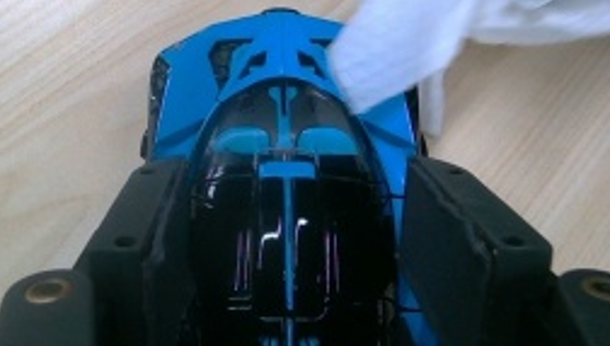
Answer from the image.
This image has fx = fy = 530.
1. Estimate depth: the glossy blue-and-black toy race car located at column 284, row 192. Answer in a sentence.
Along the camera's viewing axis, the glossy blue-and-black toy race car located at column 284, row 192 is 0.104 meters out.
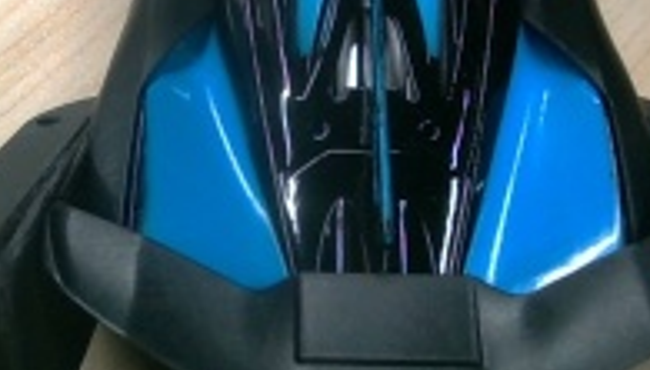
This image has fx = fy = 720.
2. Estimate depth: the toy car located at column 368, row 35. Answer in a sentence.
Along the camera's viewing axis, the toy car located at column 368, row 35 is 0.077 meters out.
